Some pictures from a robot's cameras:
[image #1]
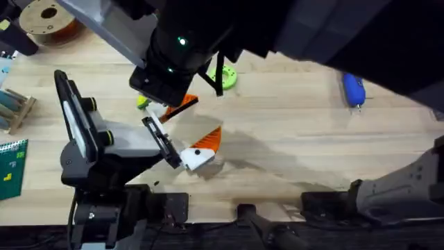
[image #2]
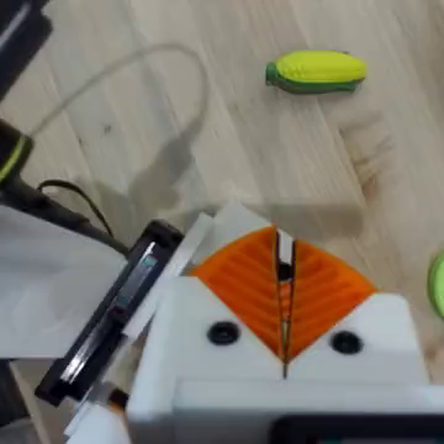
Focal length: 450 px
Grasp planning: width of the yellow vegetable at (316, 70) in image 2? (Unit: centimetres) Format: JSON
{"result_cm": 3.7}
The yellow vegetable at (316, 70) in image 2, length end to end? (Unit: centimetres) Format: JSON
{"result_cm": 9.2}
